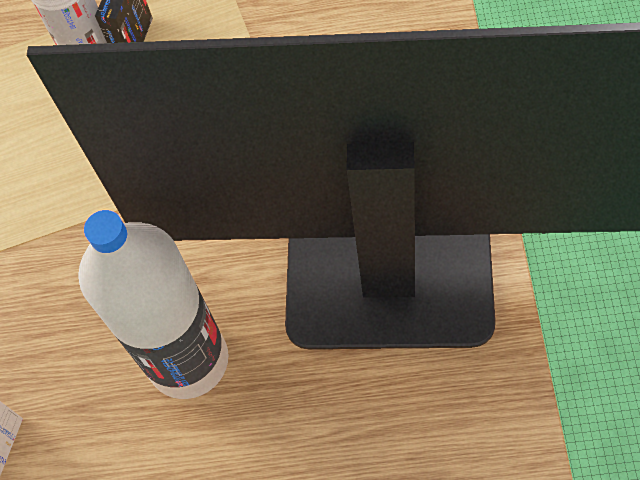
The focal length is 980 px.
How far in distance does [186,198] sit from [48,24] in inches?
14.38

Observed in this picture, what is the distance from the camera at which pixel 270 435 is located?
99.0 cm

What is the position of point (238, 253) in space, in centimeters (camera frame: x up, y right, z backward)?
(-1.5, -9.0, -108.4)

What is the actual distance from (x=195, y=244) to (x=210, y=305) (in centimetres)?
7.7

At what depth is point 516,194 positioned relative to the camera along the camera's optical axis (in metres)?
0.881

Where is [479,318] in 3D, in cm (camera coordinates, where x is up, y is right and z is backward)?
(-8.2, 16.6, -101.5)

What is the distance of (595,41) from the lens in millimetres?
680

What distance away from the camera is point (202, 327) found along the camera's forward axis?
914 mm

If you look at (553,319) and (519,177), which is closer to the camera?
(519,177)

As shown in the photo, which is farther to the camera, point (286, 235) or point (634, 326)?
point (634, 326)

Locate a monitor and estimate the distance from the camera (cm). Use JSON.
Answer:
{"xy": [377, 114], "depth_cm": 76.8}

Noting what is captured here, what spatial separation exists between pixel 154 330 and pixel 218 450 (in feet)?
0.665

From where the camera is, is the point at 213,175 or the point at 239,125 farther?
the point at 213,175

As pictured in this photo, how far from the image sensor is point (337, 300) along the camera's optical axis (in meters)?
1.038

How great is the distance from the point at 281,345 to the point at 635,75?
0.478 metres

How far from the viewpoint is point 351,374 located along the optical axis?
1.011 m

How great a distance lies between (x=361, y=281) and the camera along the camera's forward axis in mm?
998

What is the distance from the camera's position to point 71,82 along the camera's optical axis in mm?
738
